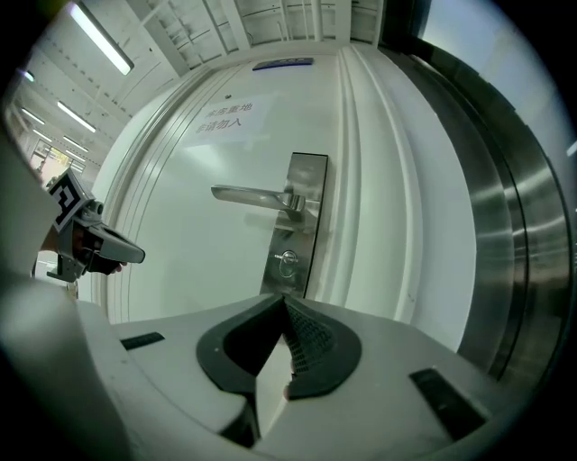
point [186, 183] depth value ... 28.7 cm
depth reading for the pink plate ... pink plate not found
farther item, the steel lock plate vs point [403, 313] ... the steel lock plate
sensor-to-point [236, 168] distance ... 27.0 cm
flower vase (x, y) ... not in the image
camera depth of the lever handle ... 17.0 cm
